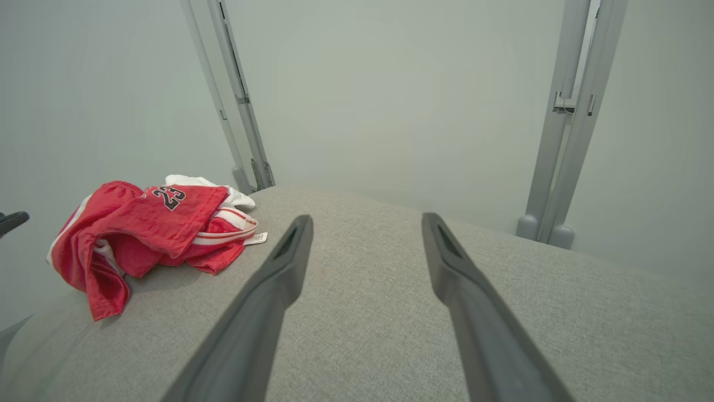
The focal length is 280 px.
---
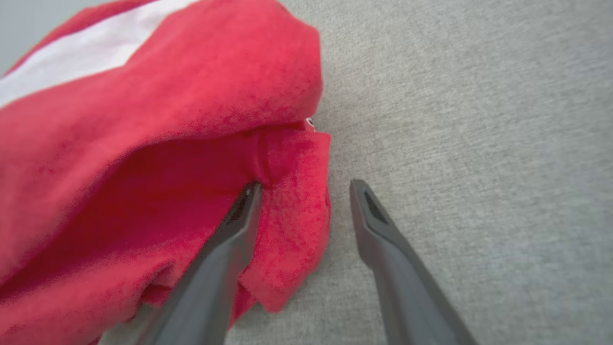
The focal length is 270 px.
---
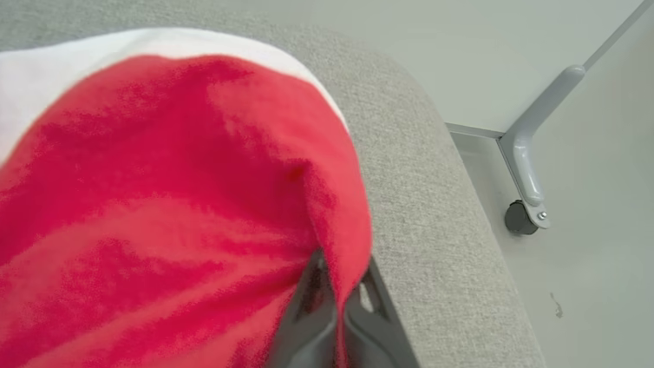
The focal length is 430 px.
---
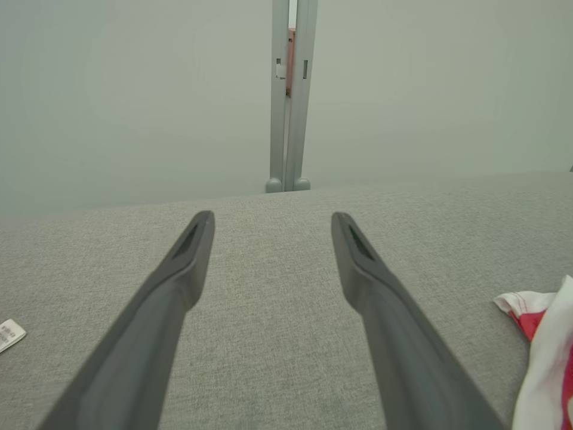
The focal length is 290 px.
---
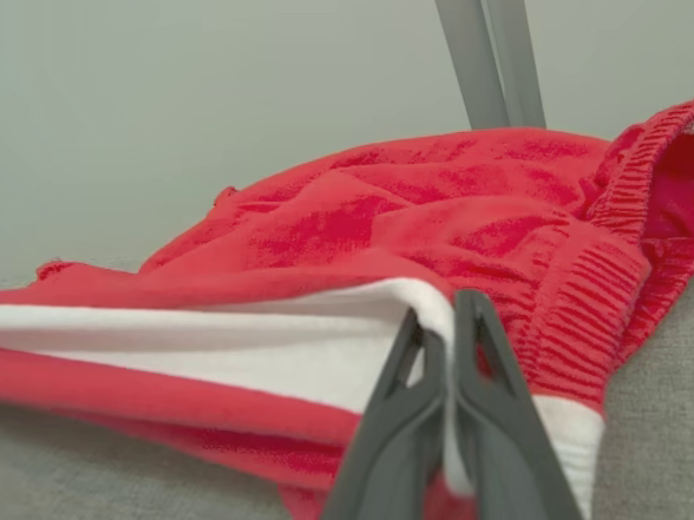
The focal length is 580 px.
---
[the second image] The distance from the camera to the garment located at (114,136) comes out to 7.9 cm.
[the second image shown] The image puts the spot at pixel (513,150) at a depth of 10.1 cm.
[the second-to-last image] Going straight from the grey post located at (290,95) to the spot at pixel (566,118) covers 77.9 cm.
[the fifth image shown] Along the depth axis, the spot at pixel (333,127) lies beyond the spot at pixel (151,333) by 46.2 cm.
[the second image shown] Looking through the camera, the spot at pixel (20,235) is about 7.4 cm away.
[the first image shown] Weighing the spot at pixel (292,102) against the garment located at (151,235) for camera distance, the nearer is the garment located at (151,235).
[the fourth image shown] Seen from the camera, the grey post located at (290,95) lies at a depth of 59.3 cm.
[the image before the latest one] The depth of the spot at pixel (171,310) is 6.9 cm.
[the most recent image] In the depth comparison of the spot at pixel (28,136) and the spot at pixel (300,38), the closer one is the spot at pixel (300,38).
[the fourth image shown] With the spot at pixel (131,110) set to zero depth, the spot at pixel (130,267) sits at -28.2 cm.
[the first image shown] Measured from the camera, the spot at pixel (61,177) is 69.4 cm away.
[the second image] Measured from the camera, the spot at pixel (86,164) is 7.7 cm away.
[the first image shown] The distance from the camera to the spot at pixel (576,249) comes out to 56.3 cm.
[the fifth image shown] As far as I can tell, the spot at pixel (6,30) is 70.6 cm from the camera.
